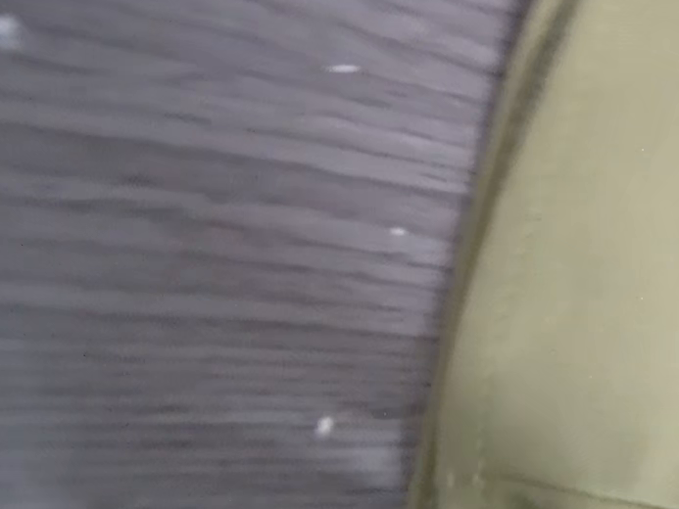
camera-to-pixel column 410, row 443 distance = 3.9 inches
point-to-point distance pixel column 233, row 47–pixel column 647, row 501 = 3.6 inches
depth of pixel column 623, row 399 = 3.9 inches
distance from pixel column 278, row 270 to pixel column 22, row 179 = 1.2 inches
